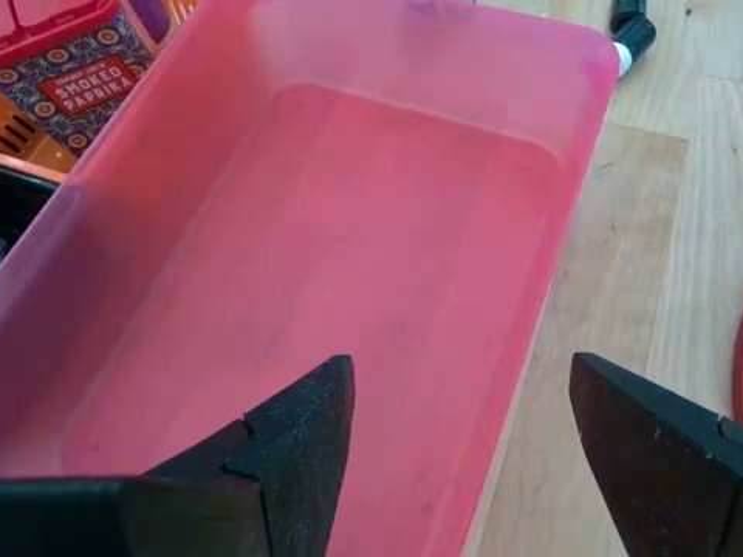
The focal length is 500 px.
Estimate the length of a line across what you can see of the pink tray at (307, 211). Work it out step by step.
True size ≈ 20.6 cm
Edges: (41, 213), (541, 304)
Apparent size = √((541 - 41)² + (304 - 213)²) = 508 px
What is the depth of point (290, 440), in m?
0.068
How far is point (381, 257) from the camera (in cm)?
24.3
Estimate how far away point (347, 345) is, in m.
0.228
